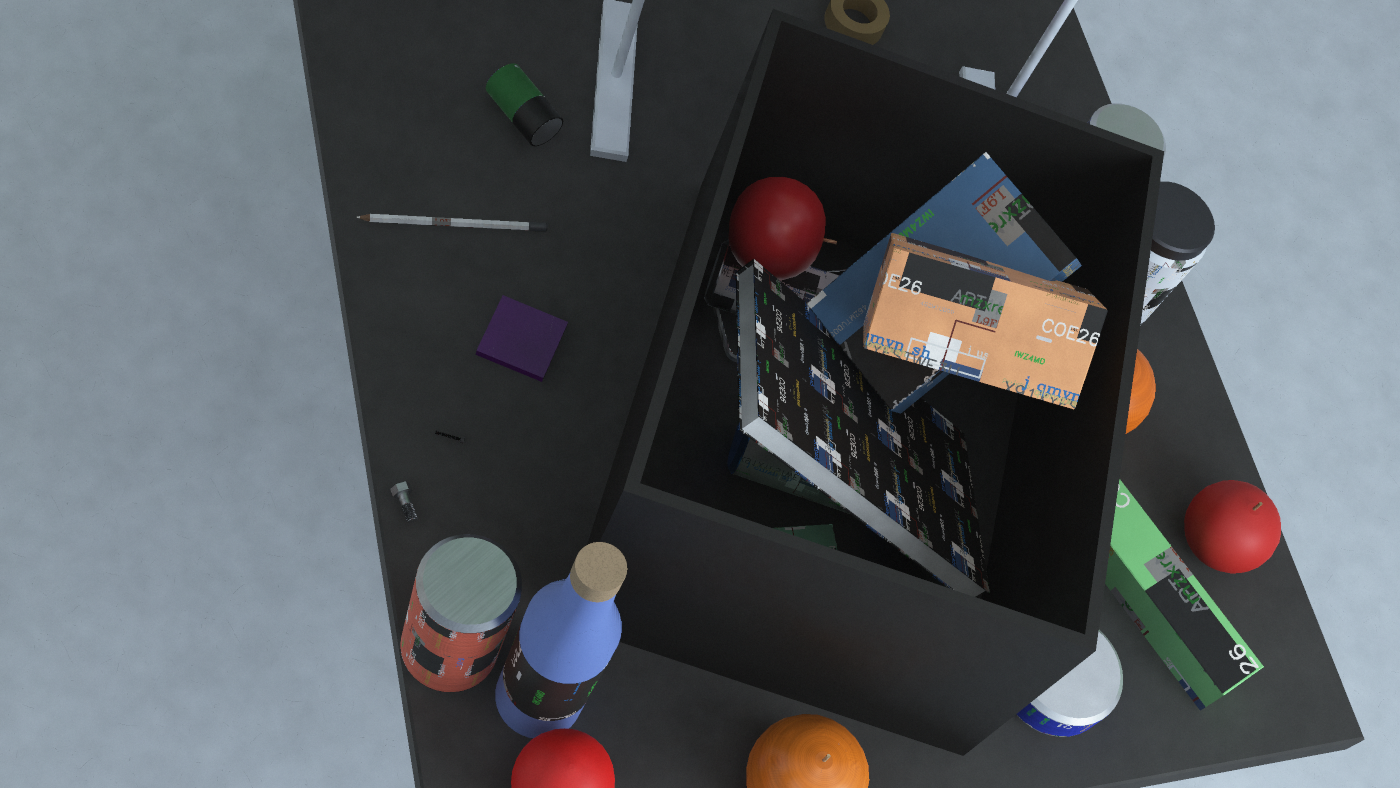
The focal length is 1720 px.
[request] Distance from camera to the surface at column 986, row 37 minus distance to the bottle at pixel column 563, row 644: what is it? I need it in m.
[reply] 0.54 m.
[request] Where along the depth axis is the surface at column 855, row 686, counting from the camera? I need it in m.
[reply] 1.17 m.
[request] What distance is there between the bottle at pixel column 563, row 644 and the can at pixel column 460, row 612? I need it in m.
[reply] 0.07 m.
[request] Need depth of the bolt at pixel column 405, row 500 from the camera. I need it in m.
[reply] 1.20 m.
